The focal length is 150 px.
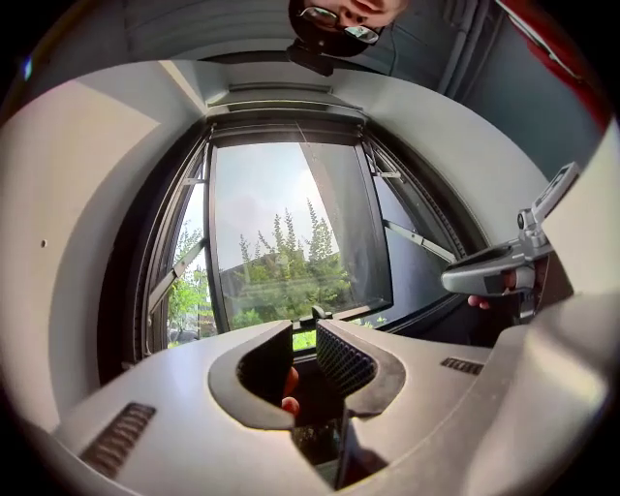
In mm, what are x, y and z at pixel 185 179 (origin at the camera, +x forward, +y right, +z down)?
(302, -329, -188)

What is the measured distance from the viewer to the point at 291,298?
511 mm

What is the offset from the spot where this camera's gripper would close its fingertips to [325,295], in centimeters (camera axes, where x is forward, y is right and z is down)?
(42.7, 5.9, 12.4)

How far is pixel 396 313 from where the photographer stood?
0.537 m

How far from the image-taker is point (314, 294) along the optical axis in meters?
0.529

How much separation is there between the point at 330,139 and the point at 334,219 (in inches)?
15.11

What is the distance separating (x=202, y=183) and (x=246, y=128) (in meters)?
0.279

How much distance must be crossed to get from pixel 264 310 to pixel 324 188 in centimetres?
52.1

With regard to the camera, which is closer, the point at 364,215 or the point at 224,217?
the point at 224,217

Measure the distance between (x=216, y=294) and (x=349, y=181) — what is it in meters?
0.685

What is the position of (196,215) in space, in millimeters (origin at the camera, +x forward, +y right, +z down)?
(400, -363, -110)

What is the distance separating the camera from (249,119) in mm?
433

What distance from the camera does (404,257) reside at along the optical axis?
1.667ft

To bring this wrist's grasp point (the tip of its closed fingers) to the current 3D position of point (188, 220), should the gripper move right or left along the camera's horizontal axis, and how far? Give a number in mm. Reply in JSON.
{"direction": "left", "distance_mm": 362}

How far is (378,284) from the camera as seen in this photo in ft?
1.906

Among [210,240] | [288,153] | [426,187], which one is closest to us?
[426,187]

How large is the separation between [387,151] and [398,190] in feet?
0.506

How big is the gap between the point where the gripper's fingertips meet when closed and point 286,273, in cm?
41.2

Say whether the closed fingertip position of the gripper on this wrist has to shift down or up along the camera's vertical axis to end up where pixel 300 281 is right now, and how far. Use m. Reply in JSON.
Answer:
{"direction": "down", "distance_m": 0.063}

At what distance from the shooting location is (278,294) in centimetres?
50.2

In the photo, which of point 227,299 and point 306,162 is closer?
point 227,299

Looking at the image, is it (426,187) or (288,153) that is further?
(288,153)

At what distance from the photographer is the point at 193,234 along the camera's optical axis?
374mm

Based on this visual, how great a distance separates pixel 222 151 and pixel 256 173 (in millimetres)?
187

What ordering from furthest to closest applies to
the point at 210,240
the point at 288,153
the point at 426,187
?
the point at 288,153
the point at 210,240
the point at 426,187

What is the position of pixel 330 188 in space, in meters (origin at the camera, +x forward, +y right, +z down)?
(0.572, 0.093, -0.252)

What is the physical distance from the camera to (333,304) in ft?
1.772
